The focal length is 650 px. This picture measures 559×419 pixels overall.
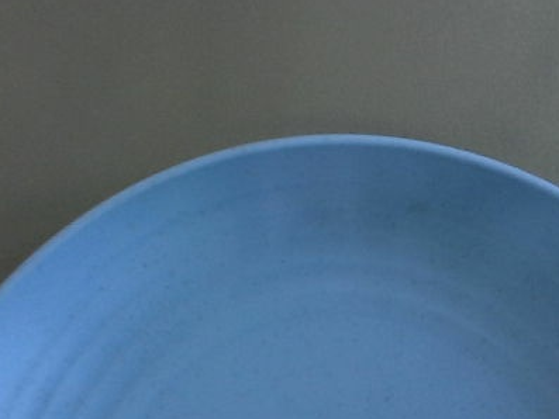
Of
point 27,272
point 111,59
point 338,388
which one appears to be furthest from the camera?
point 111,59

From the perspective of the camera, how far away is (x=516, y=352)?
179 millimetres

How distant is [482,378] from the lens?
0.180 metres

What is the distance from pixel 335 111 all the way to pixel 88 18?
0.279 ft

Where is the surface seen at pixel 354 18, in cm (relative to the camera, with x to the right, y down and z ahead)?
(2.3, -6.0, 20.1)

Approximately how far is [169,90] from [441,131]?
0.276ft

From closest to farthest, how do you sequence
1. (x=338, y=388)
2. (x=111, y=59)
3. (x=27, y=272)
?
(x=27, y=272) < (x=338, y=388) < (x=111, y=59)

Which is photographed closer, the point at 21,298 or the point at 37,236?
the point at 21,298

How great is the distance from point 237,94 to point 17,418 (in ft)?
0.356

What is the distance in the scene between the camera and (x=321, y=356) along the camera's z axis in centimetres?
18.4

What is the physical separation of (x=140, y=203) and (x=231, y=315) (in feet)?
0.139

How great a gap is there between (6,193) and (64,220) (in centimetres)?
2.0

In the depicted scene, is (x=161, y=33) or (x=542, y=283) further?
(x=161, y=33)

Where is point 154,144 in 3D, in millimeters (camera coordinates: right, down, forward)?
(-38, -20, 199)

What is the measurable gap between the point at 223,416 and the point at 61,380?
45 mm

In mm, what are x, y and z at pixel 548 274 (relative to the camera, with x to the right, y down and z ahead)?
(71, 17, 172)

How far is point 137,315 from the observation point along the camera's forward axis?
18.0 centimetres

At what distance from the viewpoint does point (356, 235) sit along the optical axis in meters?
0.182

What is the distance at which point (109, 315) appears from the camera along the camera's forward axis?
0.178 meters

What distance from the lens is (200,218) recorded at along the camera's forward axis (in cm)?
17.6

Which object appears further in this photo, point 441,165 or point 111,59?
point 111,59

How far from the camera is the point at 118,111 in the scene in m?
0.201

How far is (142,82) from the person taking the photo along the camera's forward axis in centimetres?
20.2
